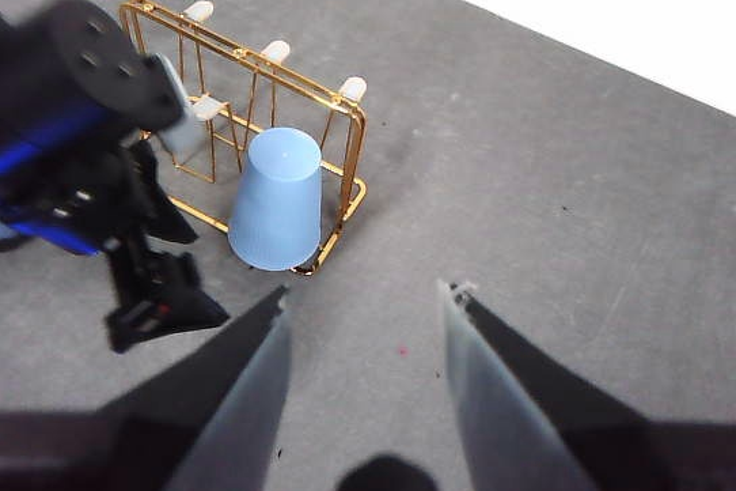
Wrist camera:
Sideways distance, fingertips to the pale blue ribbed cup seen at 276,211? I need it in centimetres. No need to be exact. left by 8 cm
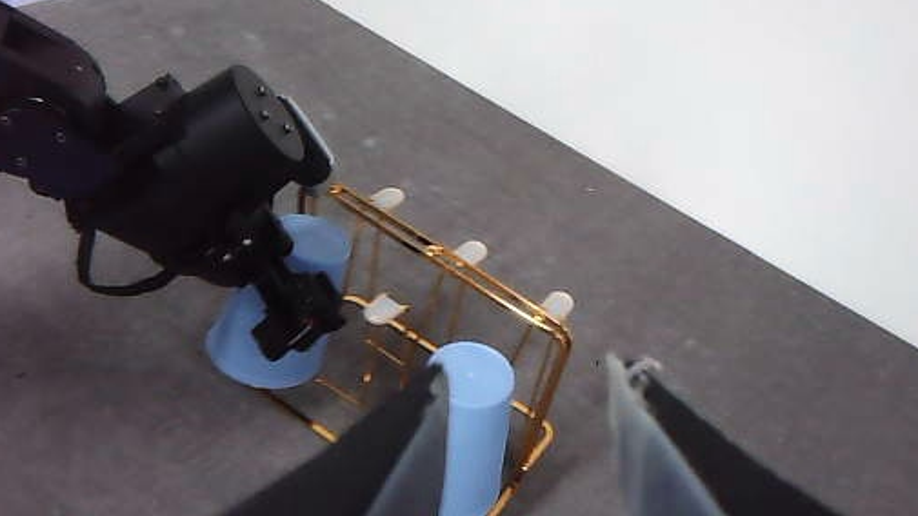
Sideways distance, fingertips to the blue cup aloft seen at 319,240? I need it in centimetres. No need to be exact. left by 15 cm
